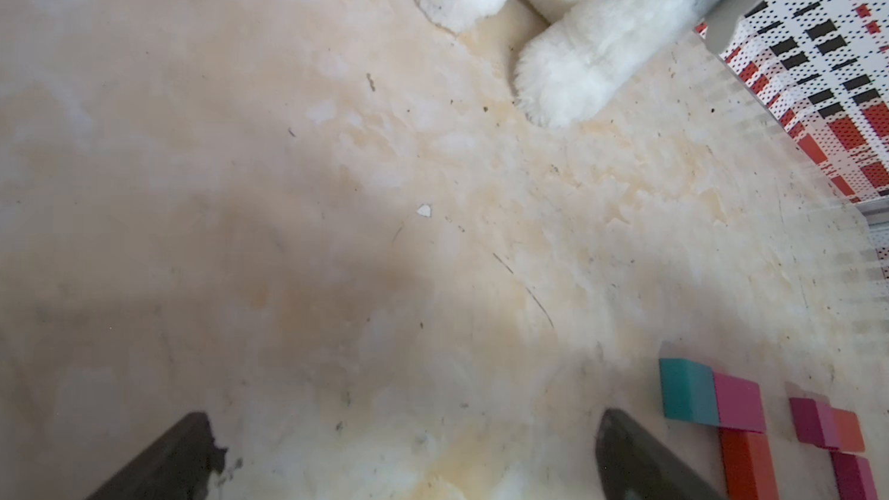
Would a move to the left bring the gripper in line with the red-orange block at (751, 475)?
no
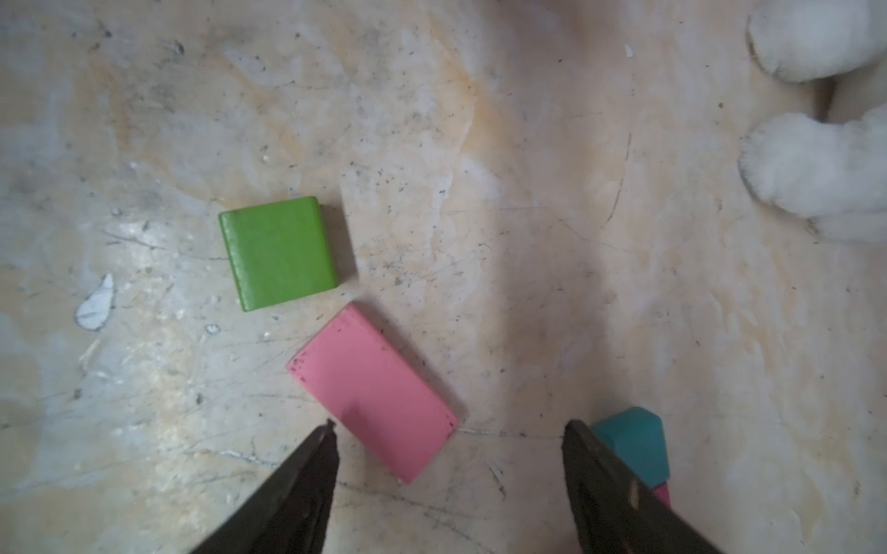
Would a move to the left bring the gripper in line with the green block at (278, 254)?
yes
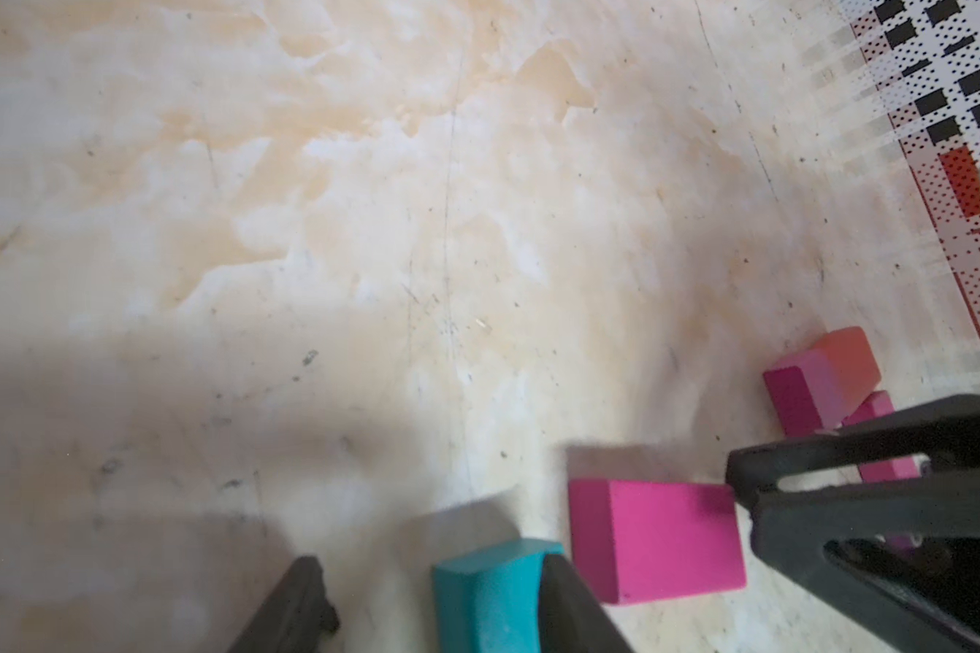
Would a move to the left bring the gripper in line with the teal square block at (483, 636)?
no
